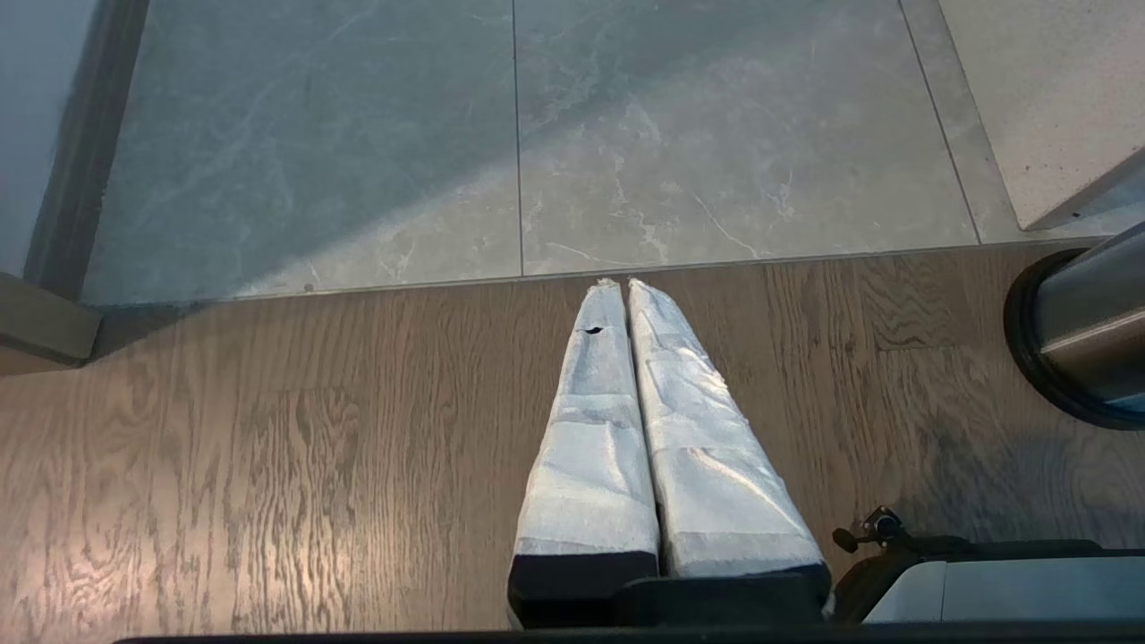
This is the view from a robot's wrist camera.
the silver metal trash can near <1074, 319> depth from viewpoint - 65.1 centimetres
